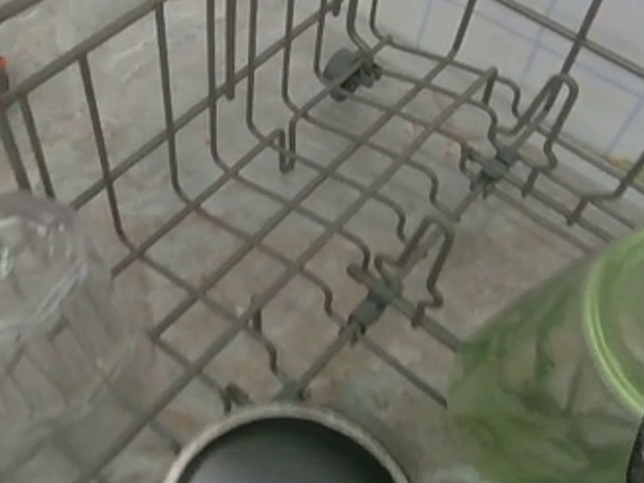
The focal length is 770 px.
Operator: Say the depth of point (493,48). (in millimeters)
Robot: Approximately 518 mm
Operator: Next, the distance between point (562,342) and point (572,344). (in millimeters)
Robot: Approximately 7 mm
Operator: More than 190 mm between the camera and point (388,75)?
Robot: Yes
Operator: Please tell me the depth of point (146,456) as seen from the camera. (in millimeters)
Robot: Approximately 356 mm
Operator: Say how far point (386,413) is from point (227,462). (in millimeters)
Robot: Approximately 166 mm
